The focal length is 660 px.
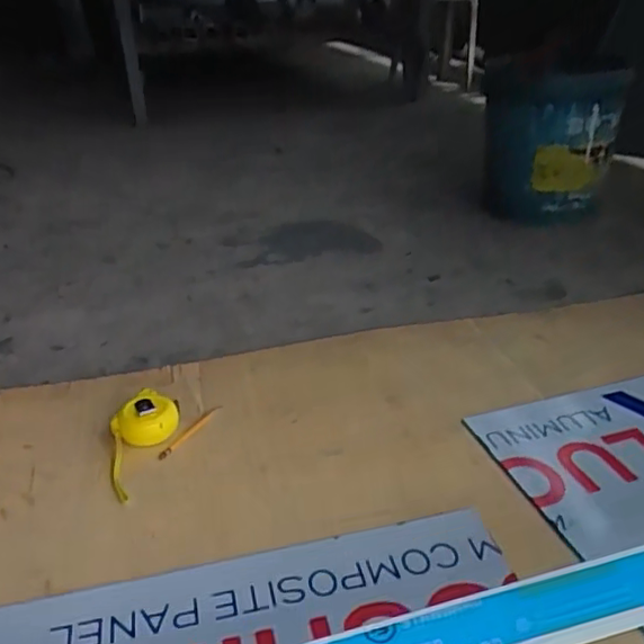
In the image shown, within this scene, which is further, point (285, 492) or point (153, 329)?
point (153, 329)

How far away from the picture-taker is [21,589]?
632 mm

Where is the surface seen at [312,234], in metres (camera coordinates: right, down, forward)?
(-0.021, -0.192, 1.456)

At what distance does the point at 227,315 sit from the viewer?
1.110 meters

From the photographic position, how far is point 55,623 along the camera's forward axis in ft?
1.969

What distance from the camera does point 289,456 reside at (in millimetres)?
800

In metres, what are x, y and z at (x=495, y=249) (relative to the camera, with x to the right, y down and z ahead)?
(0.350, -0.146, 1.343)

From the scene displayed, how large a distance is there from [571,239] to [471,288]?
0.395 metres

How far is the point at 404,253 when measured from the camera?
130.8 cm

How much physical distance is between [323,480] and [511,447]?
0.761 ft

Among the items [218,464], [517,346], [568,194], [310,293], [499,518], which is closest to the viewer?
[499,518]

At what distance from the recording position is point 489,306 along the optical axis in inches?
45.05

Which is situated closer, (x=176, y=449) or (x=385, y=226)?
(x=176, y=449)

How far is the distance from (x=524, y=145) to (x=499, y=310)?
1.462 ft

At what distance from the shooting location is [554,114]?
1299mm

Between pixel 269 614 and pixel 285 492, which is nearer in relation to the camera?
pixel 269 614

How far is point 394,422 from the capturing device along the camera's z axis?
83.7 centimetres

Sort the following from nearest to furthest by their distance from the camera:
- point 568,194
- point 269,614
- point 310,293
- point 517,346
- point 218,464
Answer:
1. point 269,614
2. point 218,464
3. point 517,346
4. point 310,293
5. point 568,194

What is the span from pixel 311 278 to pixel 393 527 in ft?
2.175

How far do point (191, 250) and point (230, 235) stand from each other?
115mm

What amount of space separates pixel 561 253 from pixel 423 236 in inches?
12.53

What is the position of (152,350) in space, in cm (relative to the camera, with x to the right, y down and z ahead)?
(-27.0, 4.6, 104.4)

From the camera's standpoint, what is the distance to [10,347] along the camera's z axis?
1071 millimetres
